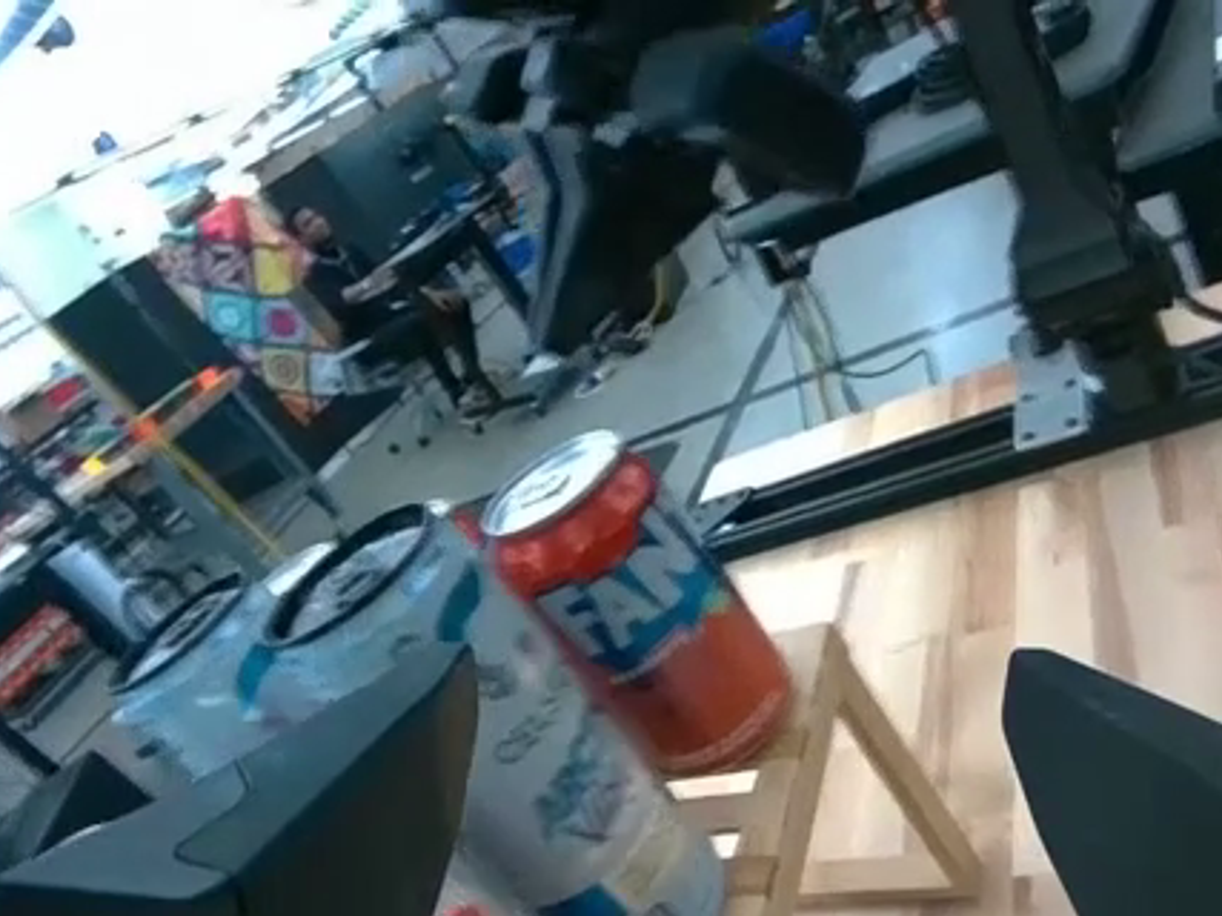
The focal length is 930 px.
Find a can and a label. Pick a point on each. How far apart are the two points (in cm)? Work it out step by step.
Can: pixel (602, 556), depth ≈ 29.0 cm
Label: pixel (622, 614), depth ≈ 29.8 cm
Offset across the image ≈ 2.0 cm
Depth offset = 29.8 - 29.0 = 0.8 cm
Distance = √(offset across the image² + depth offset²) = √(2.0² + 0.8²) = 2.2 cm
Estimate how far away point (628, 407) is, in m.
3.833
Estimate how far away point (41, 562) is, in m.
2.906
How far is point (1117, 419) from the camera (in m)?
0.621
